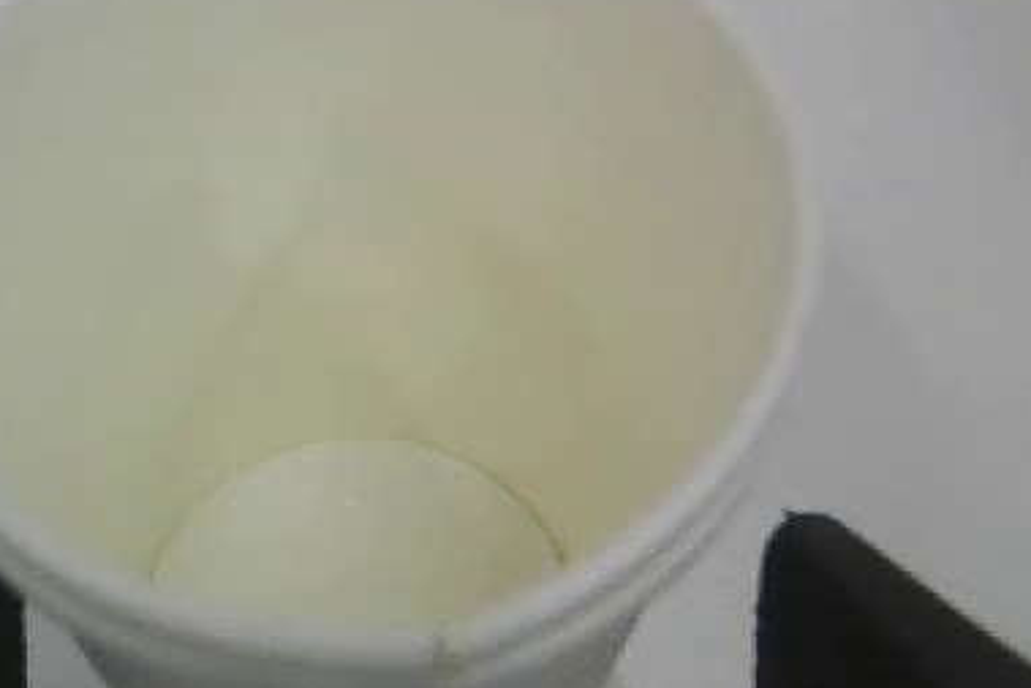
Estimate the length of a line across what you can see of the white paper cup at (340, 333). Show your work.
Actual size ≈ 6.8 cm
Edges: (31, 599), (712, 14)
Size in pixels = √((712 - 31)² + (599 - 14)²) = 898 px
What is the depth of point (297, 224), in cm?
14.7
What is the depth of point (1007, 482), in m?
0.179
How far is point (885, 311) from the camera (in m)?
0.198
